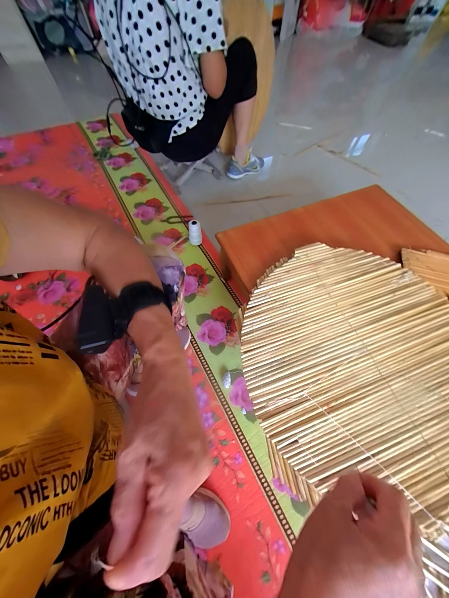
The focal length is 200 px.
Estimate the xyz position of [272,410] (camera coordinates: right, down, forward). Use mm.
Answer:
(99, 232, 423)

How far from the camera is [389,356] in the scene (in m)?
0.461

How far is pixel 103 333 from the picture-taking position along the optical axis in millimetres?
206

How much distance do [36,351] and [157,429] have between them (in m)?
0.173

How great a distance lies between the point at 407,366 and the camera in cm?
45.1

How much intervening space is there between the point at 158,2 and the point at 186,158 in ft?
1.387

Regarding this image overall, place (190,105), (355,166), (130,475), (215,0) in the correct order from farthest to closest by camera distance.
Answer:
(355,166) > (190,105) > (215,0) > (130,475)

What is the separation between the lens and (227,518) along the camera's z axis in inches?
19.58

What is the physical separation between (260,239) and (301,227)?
0.130 metres

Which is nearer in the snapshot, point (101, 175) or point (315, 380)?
point (315, 380)

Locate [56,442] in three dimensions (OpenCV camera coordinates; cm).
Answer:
(-19.3, 16.5, 23.4)

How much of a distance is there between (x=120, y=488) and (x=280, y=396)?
355mm

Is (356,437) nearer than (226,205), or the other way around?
(356,437)

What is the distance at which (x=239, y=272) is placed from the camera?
58.7 cm

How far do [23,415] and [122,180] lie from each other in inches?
43.19

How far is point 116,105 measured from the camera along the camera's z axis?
2.430 feet

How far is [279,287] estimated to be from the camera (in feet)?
1.773

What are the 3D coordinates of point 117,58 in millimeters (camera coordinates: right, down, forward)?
(-314, -703, 595)

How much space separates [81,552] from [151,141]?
105.7 cm

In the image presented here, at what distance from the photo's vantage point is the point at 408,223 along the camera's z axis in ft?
2.175

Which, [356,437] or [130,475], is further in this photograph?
[356,437]

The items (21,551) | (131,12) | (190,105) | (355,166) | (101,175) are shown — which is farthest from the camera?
(355,166)

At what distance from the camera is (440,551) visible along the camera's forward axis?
1.655 feet
